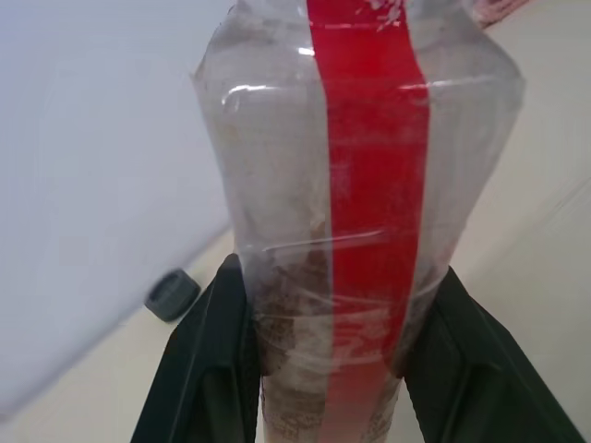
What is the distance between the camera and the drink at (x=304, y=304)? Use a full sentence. In this image, the depth of the drink at (x=304, y=304) is roughly 6.2 centimetres.
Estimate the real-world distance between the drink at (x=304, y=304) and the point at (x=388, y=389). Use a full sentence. The straight-line distance between the drink at (x=304, y=304) and the point at (x=388, y=389) is 2.9 centimetres.
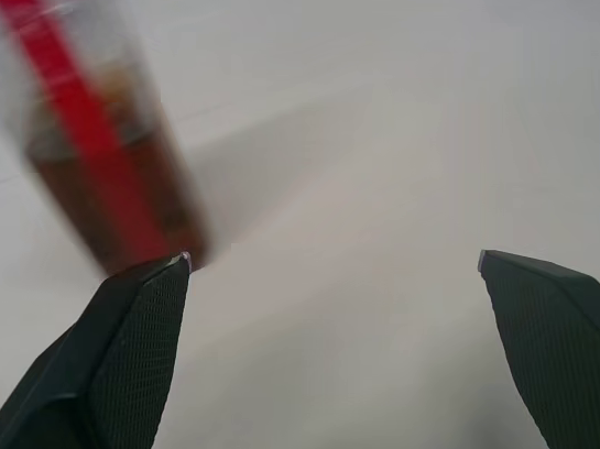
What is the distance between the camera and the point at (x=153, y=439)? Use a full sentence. In this image, the depth of the point at (x=153, y=439) is roughly 7.5 centimetres.
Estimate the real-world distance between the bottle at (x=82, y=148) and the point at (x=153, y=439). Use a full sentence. The straight-line distance between the bottle at (x=82, y=148) and the point at (x=153, y=439) is 9.3 centimetres.
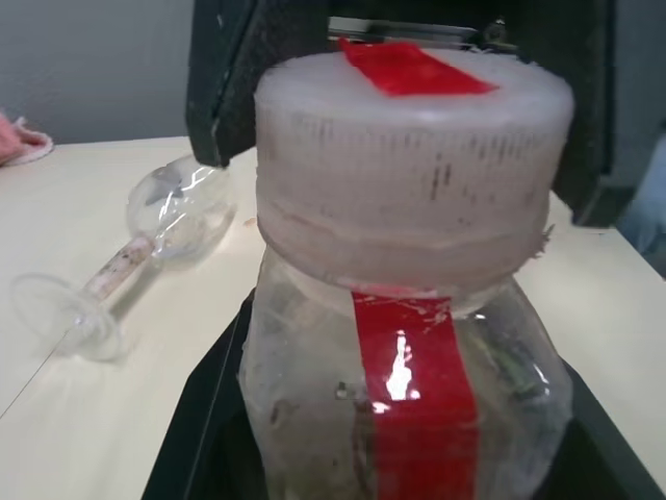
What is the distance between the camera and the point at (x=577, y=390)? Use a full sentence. In this image, the depth of the point at (x=577, y=390) is roughly 6.3 centimetres.
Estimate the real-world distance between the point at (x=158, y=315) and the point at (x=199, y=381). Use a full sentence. The straight-line distance between the point at (x=158, y=315) and the point at (x=199, y=381) is 24.2 centimetres.
